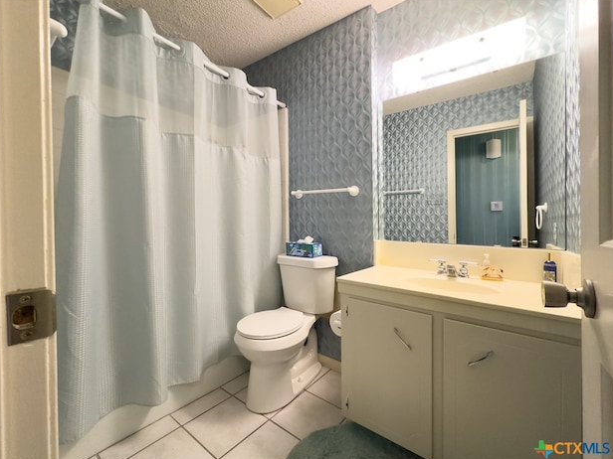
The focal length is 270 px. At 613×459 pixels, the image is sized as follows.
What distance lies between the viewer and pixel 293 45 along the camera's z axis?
1.94 metres

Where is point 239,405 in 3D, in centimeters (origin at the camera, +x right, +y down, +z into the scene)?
(-38, 99, 148)

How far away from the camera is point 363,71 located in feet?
5.36

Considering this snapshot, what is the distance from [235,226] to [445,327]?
1236mm

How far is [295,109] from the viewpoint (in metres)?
1.97

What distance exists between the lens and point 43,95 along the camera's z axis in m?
0.35

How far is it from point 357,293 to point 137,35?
5.10ft

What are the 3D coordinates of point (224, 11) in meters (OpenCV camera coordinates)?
(-0.49, -1.30, 1.59)

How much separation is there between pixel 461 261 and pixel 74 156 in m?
1.79

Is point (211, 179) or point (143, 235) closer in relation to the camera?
point (143, 235)

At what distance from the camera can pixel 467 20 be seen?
1.39 meters

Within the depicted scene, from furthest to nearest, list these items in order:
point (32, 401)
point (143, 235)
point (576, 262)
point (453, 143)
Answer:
point (453, 143), point (143, 235), point (576, 262), point (32, 401)

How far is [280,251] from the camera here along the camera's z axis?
1.93 meters

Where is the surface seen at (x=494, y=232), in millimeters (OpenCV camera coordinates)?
(936, 18, 1322)

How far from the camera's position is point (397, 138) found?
1.62m

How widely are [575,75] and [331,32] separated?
1329 mm

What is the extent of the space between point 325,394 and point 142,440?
945mm

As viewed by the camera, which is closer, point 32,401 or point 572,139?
point 32,401

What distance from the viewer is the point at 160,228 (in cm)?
132

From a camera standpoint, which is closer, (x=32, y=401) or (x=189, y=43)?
(x=32, y=401)

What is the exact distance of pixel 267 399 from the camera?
1424 mm

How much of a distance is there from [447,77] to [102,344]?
2155 mm

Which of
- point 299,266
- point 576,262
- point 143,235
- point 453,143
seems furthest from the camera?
point 299,266
